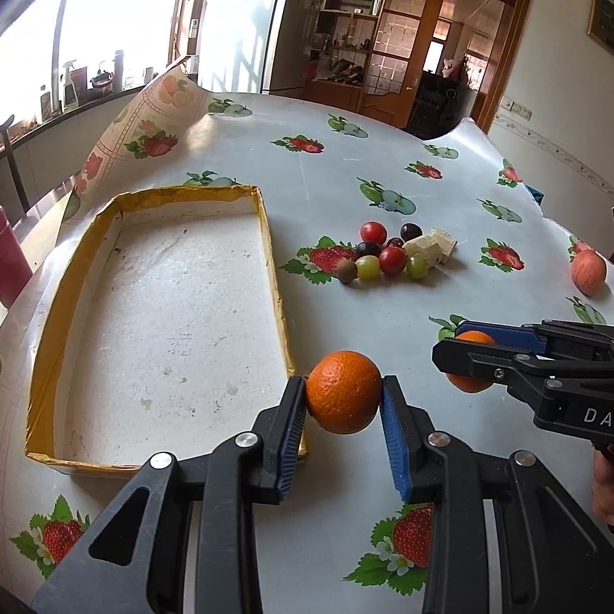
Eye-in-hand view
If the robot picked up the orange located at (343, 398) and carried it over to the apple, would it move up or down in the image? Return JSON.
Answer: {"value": "up"}
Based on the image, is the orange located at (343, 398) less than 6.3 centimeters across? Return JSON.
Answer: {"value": true}
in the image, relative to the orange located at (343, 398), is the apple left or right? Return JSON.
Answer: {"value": "right"}
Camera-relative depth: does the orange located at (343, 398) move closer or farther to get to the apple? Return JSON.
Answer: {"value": "farther"}
